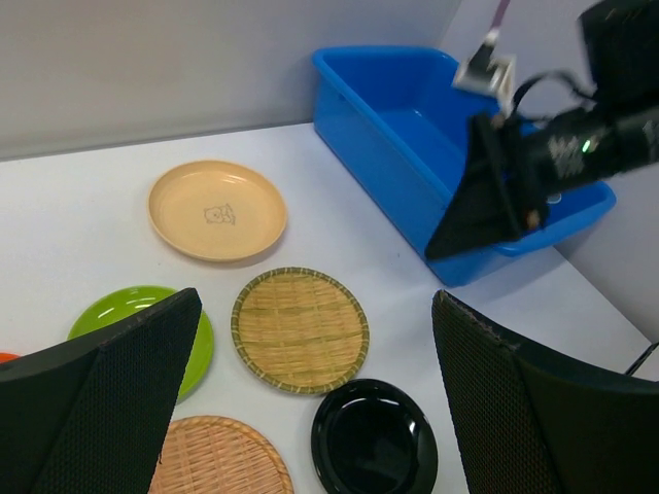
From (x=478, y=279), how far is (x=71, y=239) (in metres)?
0.59

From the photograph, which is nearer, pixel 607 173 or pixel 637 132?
pixel 637 132

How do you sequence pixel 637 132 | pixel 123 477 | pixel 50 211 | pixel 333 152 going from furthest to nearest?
pixel 333 152 > pixel 50 211 > pixel 637 132 > pixel 123 477

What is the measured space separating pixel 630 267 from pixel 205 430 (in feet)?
2.51

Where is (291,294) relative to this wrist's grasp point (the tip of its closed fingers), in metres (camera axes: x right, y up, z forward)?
(-0.045, -0.042, 0.396)

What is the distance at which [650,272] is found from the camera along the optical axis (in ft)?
2.33

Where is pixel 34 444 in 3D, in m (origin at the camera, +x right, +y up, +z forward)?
(-0.049, -0.032, 0.067)

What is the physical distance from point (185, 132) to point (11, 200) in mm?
297

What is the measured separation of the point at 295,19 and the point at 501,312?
59.4 centimetres

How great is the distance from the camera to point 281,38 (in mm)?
685

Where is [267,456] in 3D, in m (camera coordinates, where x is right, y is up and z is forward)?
(-0.063, -0.208, 0.406)

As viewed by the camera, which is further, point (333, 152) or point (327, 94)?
point (333, 152)

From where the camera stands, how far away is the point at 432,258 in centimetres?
34.3

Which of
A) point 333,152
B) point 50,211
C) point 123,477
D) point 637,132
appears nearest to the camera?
point 123,477

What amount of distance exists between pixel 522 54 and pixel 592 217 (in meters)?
0.36

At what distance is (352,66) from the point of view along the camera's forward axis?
2.563 feet

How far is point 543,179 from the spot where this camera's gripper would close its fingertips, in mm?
240

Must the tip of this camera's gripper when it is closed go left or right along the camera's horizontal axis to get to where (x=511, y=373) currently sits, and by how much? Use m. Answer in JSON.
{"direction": "right", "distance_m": 0.043}

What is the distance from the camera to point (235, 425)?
0.41 meters

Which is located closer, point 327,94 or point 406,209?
point 406,209

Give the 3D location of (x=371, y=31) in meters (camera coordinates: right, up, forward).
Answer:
(0.081, 0.427, 0.780)

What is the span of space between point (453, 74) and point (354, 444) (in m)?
0.78

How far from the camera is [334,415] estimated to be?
0.46 meters

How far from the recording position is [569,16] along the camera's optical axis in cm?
70.3

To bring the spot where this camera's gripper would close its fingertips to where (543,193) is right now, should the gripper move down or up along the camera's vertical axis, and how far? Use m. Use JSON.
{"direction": "up", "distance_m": 0.059}

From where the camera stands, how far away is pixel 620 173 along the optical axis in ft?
0.97

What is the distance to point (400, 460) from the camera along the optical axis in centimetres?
45.1
